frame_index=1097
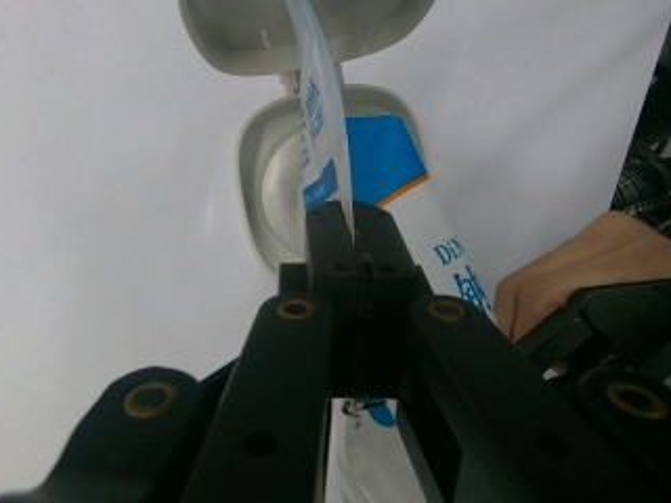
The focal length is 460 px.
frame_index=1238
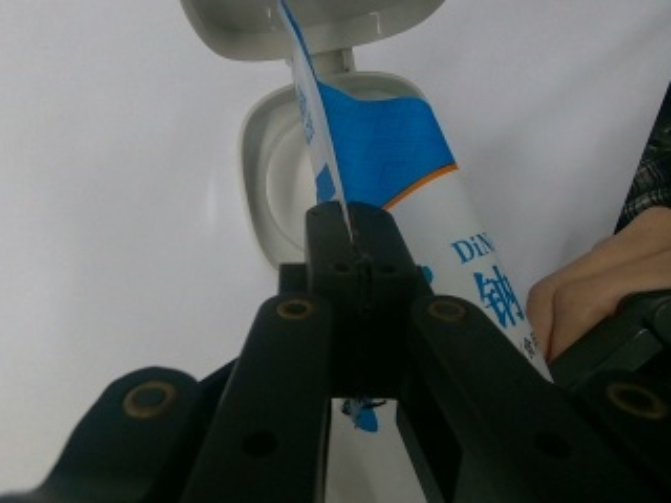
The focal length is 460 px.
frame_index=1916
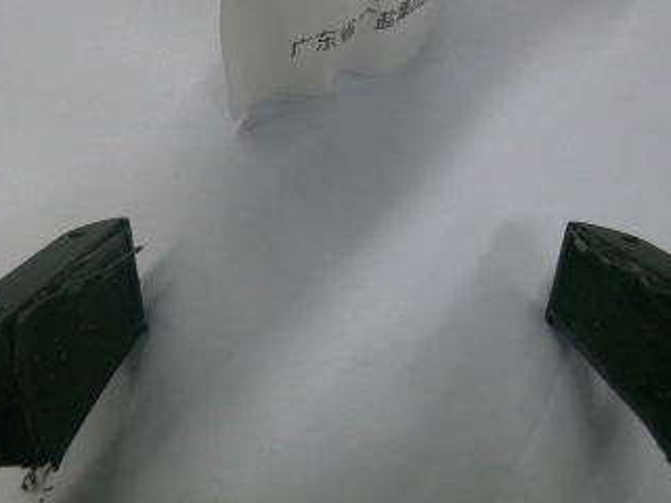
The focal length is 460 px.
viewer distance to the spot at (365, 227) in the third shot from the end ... 11.3 centimeters.
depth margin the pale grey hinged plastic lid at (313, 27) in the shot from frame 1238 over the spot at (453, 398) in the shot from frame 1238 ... 8.7 centimeters.
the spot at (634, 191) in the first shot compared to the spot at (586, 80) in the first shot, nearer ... The spot at (586, 80) in the first shot.
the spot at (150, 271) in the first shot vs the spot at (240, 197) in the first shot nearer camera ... The spot at (240, 197) in the first shot.
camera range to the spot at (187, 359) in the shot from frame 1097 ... 27.3 centimeters.
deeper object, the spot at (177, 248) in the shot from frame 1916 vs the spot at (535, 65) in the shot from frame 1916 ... The spot at (535, 65) in the shot from frame 1916.
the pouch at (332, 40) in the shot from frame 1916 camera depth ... 10.5 centimeters.
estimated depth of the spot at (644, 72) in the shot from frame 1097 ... 29.2 centimeters.
